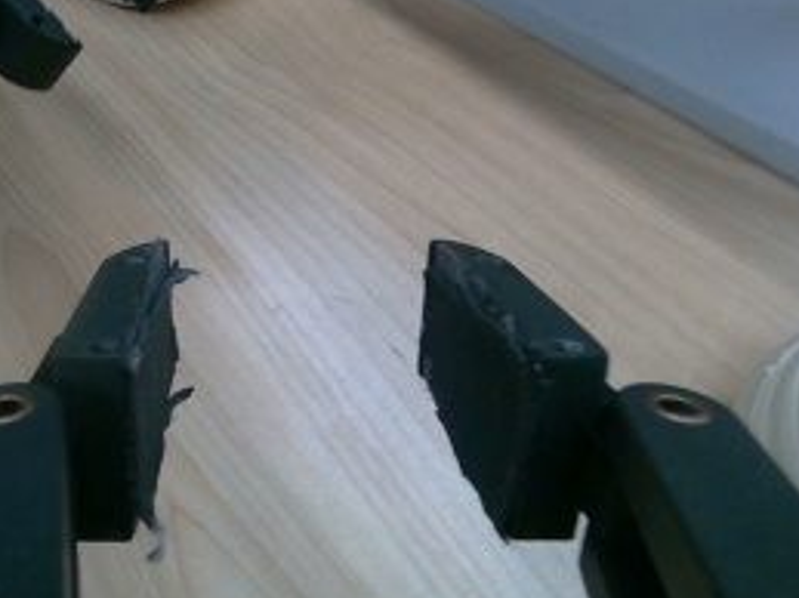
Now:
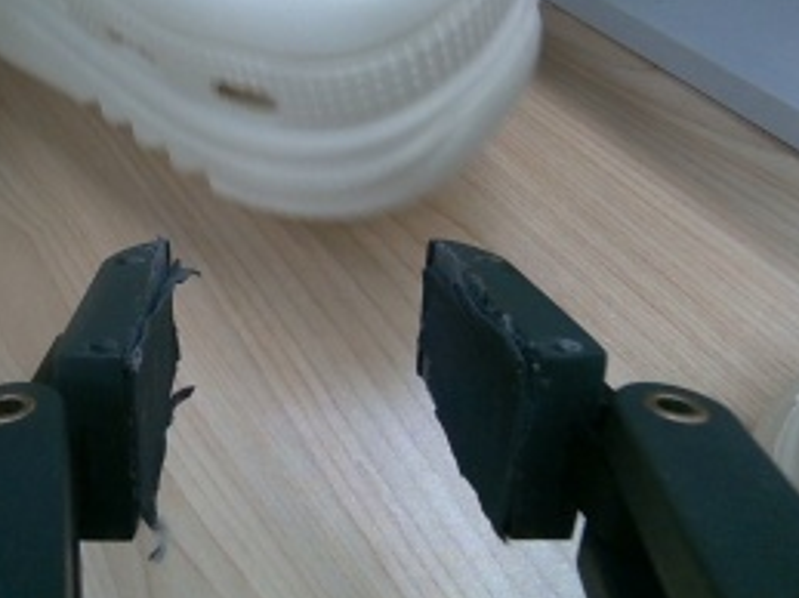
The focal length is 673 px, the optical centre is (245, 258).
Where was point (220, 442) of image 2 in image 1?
[243, 436]
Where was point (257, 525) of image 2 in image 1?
[281, 510]
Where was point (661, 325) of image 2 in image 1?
[645, 318]
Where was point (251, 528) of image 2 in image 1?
[276, 513]
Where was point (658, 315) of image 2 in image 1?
[642, 309]
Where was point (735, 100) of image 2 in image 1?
[701, 116]
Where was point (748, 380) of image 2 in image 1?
[726, 364]
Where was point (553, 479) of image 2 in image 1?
on the gripper
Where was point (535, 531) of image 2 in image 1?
on the gripper
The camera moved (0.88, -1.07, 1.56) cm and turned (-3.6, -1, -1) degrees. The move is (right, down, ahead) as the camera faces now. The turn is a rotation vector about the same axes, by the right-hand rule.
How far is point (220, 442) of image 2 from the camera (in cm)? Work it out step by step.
Same point in image 1: (243, 436)
Lens distortion: small
Without the rotation = (243, 436) rotated by (3.6, 1, 1) degrees = (252, 391)
Parallax in y = 391 − 442 = -51 px
Pixels from centre = 391 − 258 = 133 px
Depth = (focal length × move down − pixels from centre × move ahead) ÷ parallax = (673 × (-1.07) − 133 × 1.56) ÷ (-51) = (-720.11 − 207.48) ÷ (-51) = -927.59 ÷ (-51) = 18.2 cm
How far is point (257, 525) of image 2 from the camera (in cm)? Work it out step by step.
Same point in image 1: (281, 510)
Lens distortion: small
Without the rotation = (281, 510) rotated by (3.6, 1, 1) degrees = (288, 464)
Parallax in y = 464 − 525 = -61 px
Pixels from centre = 464 − 258 = 206 px
Depth = (focal length × move down − pixels from centre × move ahead) ÷ parallax = (673 × (-1.07) − 206 × 1.56) ÷ (-61) = (-720.11 − 321.36) ÷ (-61) = -1041.47 ÷ (-61) = 17.1 cm
